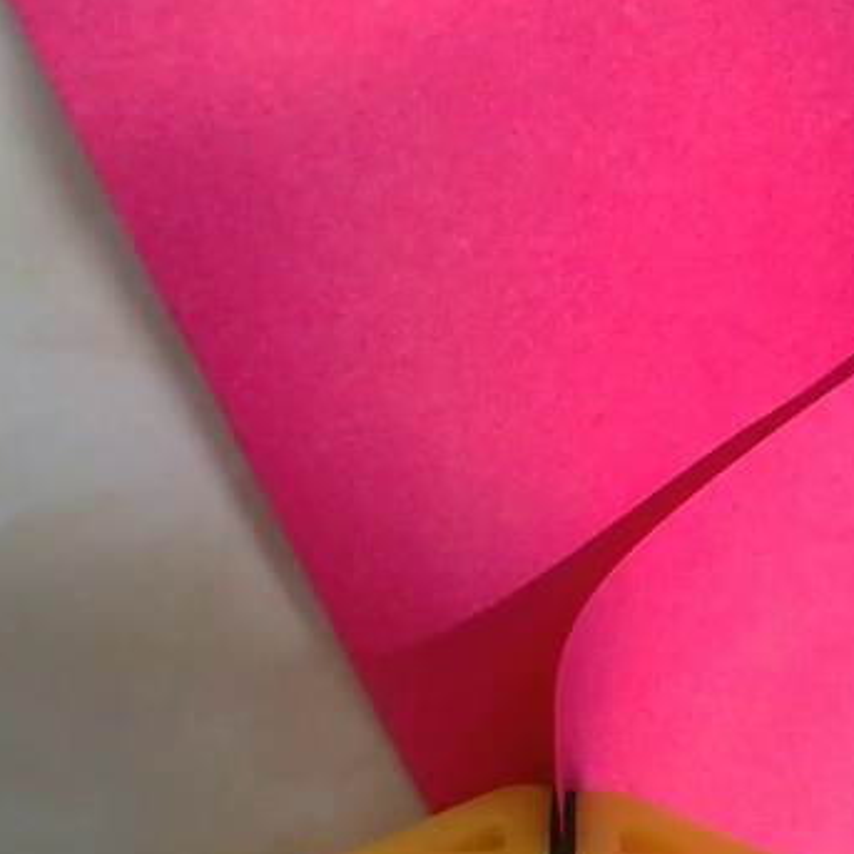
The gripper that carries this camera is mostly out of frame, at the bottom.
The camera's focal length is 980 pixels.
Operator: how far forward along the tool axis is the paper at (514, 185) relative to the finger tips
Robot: 1.7 centimetres.
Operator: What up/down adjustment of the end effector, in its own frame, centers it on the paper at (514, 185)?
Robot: Up 5.8 centimetres.
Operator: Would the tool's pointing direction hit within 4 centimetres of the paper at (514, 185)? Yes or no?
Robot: No.
